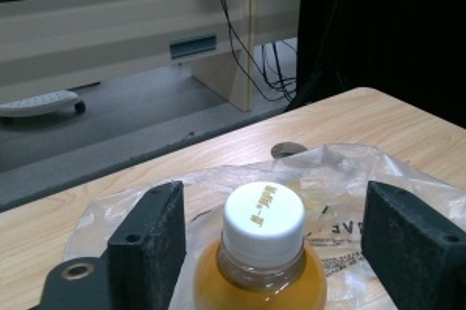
**Question:** Cropping in from just one edge, from which edge, bottom or top, would the bottle seen at (259, 276) survive longer than the white cap seen at (264, 209)?
**Answer:** top

**Question:** Scanning this photo from bottom to top, which do you reach first, the white cap seen at (264, 209) or the bottle seen at (259, 276)?
**Answer:** the bottle

